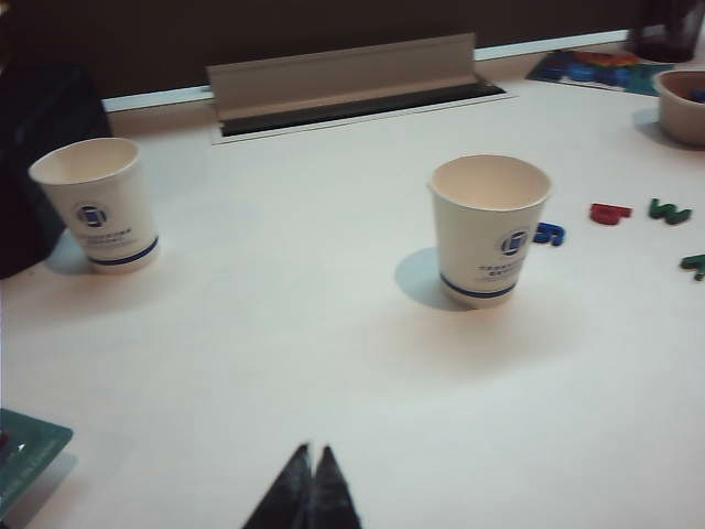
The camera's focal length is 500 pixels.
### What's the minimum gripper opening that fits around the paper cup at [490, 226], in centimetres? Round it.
6 centimetres

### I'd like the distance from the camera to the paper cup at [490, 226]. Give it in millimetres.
292 millimetres

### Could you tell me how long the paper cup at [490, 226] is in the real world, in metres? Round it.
0.10 metres

